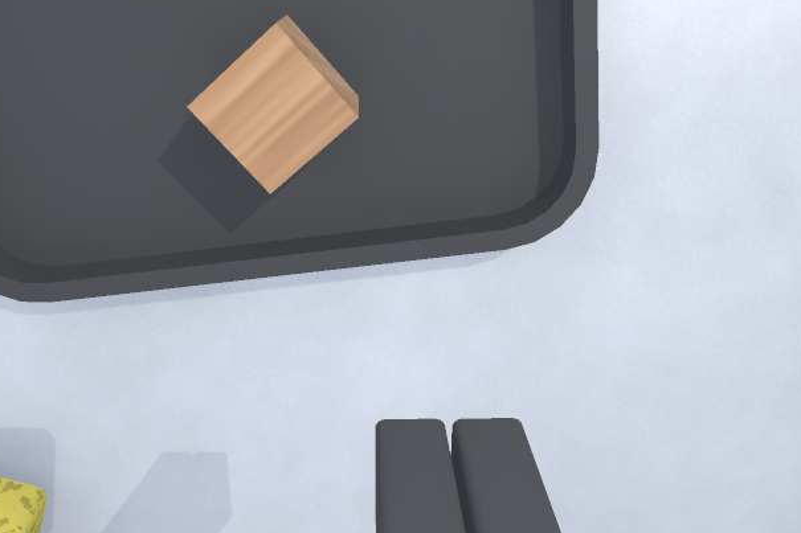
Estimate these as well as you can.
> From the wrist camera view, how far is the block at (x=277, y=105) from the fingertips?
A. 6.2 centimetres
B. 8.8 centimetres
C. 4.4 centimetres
B
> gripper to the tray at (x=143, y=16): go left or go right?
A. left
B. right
A
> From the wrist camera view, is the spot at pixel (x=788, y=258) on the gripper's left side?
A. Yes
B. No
B
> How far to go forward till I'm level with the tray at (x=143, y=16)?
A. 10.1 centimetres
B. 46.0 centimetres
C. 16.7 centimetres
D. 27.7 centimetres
A
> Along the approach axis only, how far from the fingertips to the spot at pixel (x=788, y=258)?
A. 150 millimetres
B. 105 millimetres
B
